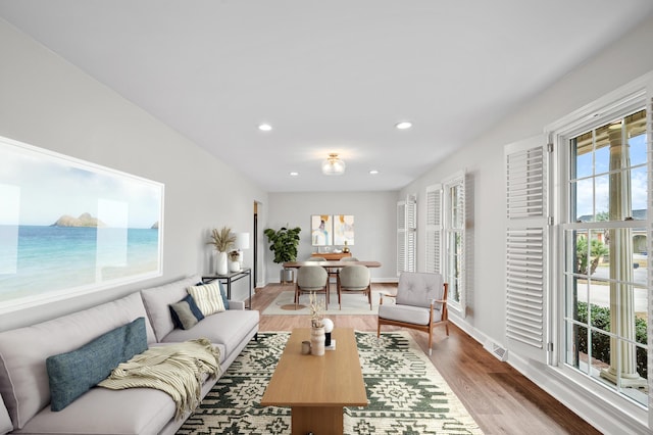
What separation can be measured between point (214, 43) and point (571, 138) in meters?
2.94

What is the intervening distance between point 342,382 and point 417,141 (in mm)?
3295

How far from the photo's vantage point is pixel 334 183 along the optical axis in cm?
805

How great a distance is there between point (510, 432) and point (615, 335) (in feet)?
3.32

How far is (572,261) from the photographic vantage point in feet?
9.01

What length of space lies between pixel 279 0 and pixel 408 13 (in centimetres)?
72

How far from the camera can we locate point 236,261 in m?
5.23

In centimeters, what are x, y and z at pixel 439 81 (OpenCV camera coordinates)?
(93, -112, 265)

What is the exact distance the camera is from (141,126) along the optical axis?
3281mm

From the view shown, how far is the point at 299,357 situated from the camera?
2664mm

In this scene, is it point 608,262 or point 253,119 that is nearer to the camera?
point 608,262

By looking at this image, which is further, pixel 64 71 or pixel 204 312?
pixel 204 312

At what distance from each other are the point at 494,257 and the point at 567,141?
1.53 metres

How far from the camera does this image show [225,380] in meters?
3.08

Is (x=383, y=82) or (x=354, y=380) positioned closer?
(x=354, y=380)

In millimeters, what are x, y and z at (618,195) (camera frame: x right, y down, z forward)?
(2078, -156, 2297)

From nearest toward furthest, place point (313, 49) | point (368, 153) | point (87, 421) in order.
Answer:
point (87, 421), point (313, 49), point (368, 153)

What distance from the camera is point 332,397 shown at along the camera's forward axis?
6.61 feet

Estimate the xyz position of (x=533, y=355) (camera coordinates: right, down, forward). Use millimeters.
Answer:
(1902, 1273, 2975)

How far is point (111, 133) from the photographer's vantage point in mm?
2861

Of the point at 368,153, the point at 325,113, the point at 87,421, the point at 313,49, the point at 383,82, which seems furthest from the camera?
the point at 368,153

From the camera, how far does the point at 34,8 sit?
5.87ft

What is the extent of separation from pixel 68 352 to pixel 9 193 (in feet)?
3.36
